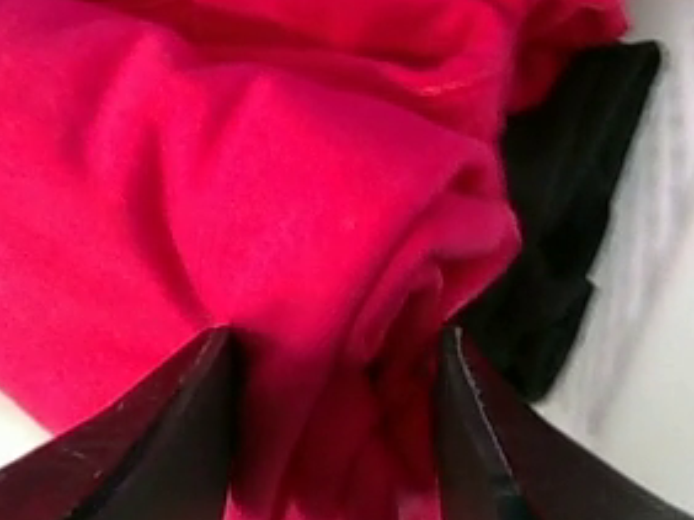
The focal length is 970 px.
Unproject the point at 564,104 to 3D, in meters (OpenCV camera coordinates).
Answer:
(0.040, -0.029, 0.177)

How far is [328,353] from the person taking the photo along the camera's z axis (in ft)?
0.426

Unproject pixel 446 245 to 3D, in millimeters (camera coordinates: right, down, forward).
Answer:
(13, -2, 130)

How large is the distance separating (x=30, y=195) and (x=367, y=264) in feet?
0.190

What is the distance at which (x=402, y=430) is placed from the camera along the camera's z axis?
139 mm

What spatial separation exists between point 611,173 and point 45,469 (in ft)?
0.388

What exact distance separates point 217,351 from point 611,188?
0.270ft

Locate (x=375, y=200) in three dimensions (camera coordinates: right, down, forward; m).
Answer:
(0.004, -0.008, 0.126)

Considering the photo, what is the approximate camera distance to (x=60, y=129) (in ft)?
0.480

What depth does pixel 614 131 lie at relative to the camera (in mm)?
174

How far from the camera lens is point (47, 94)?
14.7 cm

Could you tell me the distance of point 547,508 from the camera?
8.1cm

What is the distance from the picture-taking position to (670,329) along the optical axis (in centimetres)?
10.8

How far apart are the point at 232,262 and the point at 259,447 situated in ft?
0.087

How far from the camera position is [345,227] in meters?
0.126

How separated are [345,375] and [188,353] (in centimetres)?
2.2

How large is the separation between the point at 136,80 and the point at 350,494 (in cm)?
6.8

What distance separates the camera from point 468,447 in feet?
0.338
